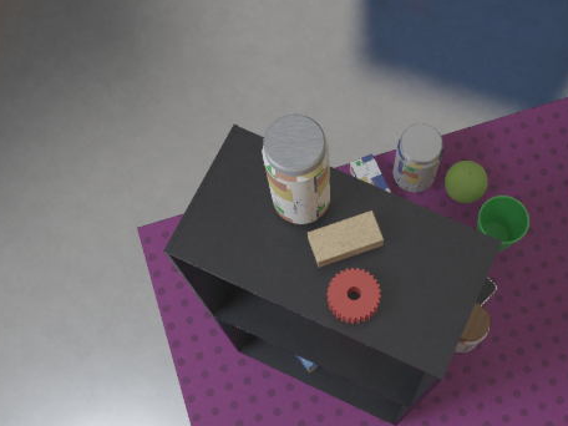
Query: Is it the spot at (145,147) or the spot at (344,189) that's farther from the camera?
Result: spot at (145,147)
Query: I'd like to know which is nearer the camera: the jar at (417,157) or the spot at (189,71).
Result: jar at (417,157)
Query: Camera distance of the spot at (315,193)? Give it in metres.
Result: 0.733
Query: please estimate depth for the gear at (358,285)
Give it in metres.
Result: 0.759
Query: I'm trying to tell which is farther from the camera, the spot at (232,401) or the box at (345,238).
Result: spot at (232,401)
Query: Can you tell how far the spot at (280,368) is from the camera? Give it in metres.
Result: 1.371
